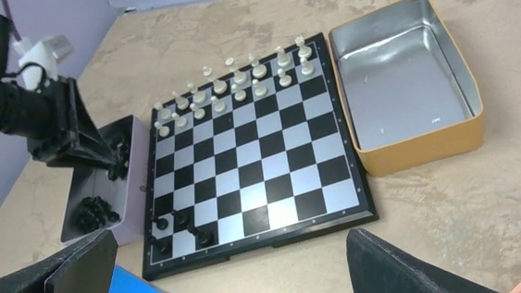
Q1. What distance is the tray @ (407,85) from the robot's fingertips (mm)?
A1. about 385 mm

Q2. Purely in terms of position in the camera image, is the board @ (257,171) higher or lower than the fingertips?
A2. higher

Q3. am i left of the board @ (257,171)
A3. yes

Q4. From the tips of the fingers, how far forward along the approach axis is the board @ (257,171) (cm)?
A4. about 23.8 cm

